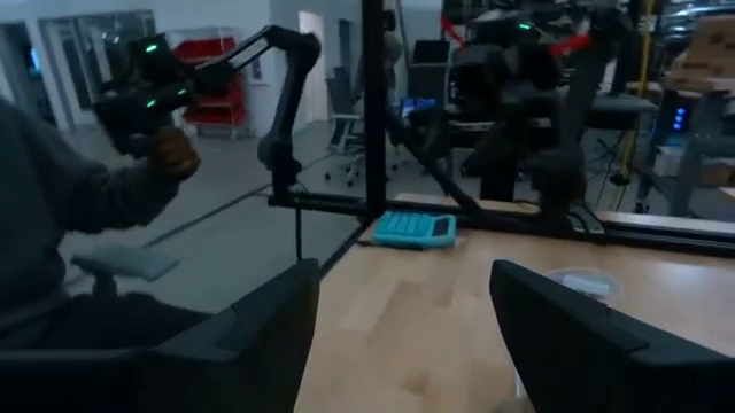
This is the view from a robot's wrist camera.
In the depth comparison of the spot at pixel (168, 221) and the spot at pixel (59, 25), the closer one is the spot at pixel (168, 221).
The distance between the lens and the spot at pixel (9, 61) is 15 ft.
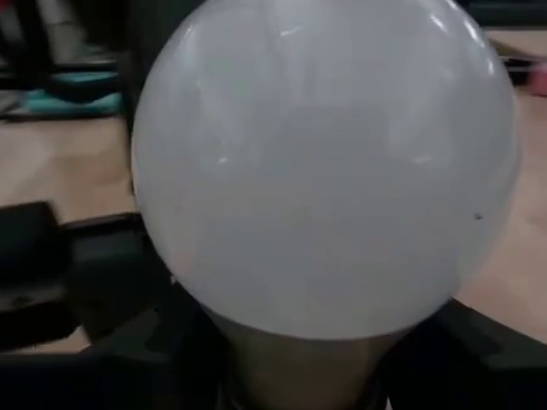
In the depth comparison of the spot at pixel (359, 150) and the spot at pixel (72, 321), the closer one is the spot at pixel (359, 150).
The distance between the lens and the spot at pixel (78, 201) is 1 ft.
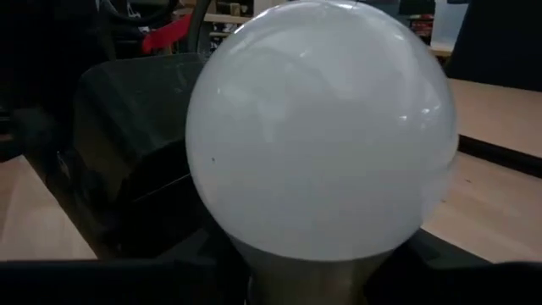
In the depth comparison of the spot at pixel (18, 230) and the spot at pixel (481, 76), the closer one is the spot at pixel (18, 230).
The distance between the lens and the spot at pixel (467, 203) is 1 ft.
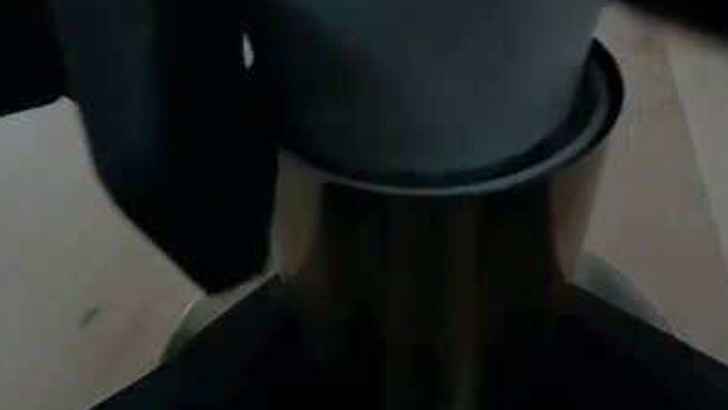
In the depth comparison of the spot at pixel (396, 339) and the spot at pixel (0, 388), the closer one is the spot at pixel (396, 339).
